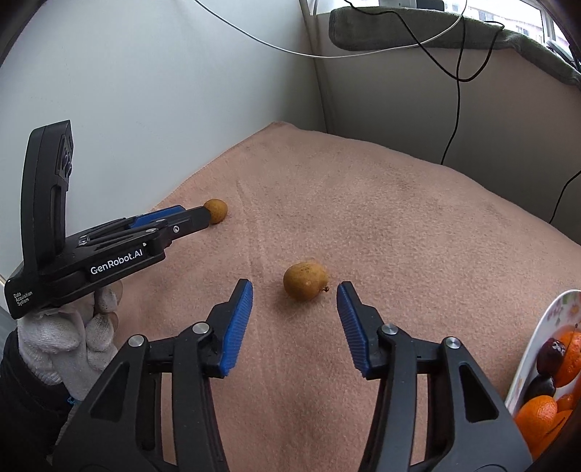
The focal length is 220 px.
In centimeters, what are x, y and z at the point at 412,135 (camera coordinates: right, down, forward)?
(20.7, -16.2, 32.1)

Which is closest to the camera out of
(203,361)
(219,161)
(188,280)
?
(203,361)

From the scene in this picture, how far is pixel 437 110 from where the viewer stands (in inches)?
10.01

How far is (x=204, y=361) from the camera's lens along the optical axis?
62 mm

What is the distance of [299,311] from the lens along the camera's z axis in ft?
0.48

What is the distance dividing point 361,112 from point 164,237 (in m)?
0.39

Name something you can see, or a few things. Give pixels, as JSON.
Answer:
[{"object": "dark fruit", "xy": [550, 354]}, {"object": "flowered plate", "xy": [545, 320]}]

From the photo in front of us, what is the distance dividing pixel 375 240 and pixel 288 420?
0.471ft

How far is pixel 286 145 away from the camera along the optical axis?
293mm

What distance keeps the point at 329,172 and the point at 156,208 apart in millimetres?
223

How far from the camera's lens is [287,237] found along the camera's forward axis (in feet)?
0.63

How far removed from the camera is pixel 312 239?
0.18 meters

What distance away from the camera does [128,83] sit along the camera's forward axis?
0.16 meters

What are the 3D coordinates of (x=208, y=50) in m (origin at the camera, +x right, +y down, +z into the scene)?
(-0.109, -0.236, 0.208)

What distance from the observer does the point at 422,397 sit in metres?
0.09

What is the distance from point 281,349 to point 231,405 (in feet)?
0.17

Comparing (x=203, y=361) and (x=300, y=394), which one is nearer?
(x=203, y=361)

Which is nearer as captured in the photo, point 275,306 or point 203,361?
point 203,361
